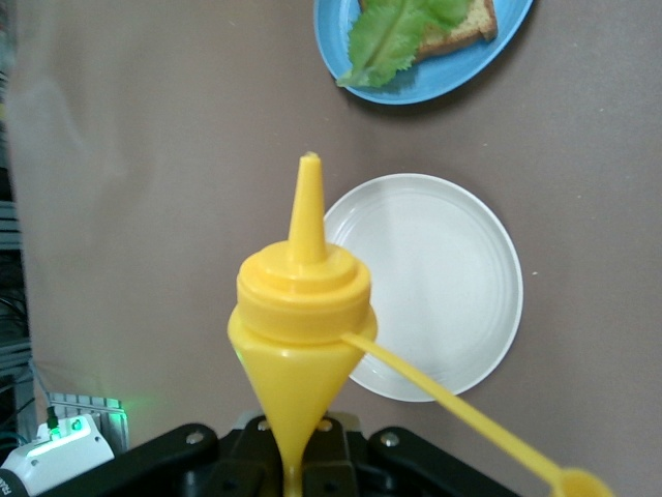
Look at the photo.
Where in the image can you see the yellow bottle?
<301, 330>

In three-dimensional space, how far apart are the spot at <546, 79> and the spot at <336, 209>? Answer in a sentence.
The vector from the spot at <546, 79> to the spot at <336, 209> has a length of 8.0 in.

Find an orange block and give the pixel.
I can't answer that: there isn't an orange block in the photo.

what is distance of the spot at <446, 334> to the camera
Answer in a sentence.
The spot at <446, 334> lies at roughly 13.8 in from the camera.

